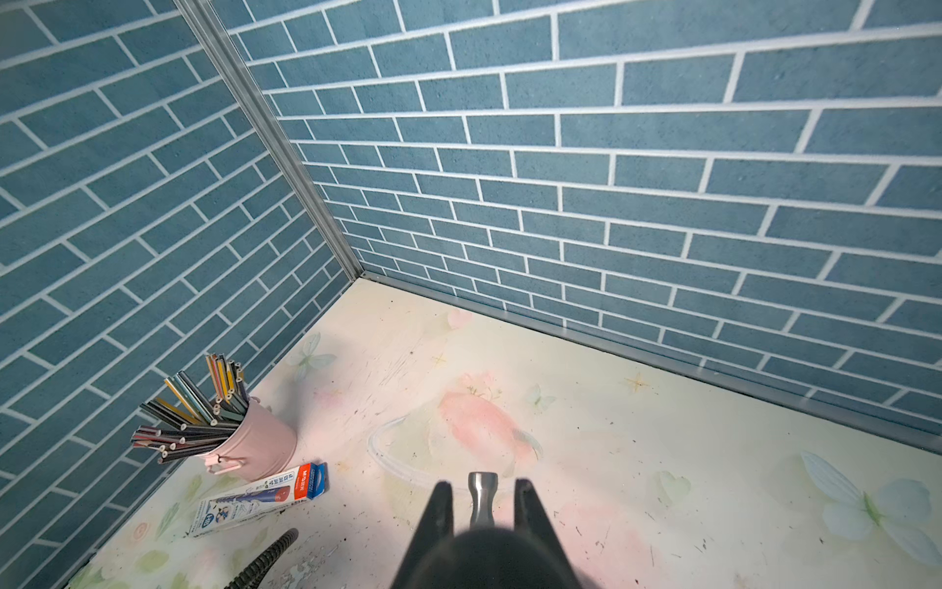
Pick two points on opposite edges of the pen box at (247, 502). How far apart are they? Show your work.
Real span ≈ 20.7 cm
Edge pixels: (192, 521), (325, 476)
Apparent span = sqrt((325 - 192)^2 + (521 - 476)^2) = 140 px
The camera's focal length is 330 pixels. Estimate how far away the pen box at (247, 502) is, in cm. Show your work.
Depth = focal length * real span / apparent span = 330 * 20.7 / 140 = 48.8 cm
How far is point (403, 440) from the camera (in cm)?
52.0
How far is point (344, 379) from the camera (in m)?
0.622
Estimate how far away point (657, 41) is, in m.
0.286
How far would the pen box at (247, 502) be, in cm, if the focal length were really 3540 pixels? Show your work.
Depth = focal length * real span / apparent span = 3540 * 20.7 / 140 = 523.4 cm
